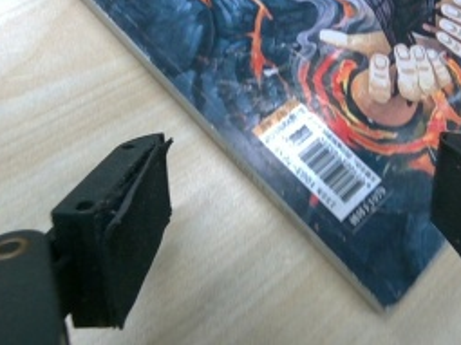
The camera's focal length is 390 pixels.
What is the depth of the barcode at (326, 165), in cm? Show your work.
True span ≈ 2.0 cm
Edge pixels: (309, 148), (355, 194)
Apparent span = √((355 - 309)² + (194 - 148)²) = 65 px
Distance = focal length × true span / apparent span = 390 × 2.0 / 65 = 12.0 cm
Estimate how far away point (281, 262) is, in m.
0.115
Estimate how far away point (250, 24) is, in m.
0.146
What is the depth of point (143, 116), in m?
0.133
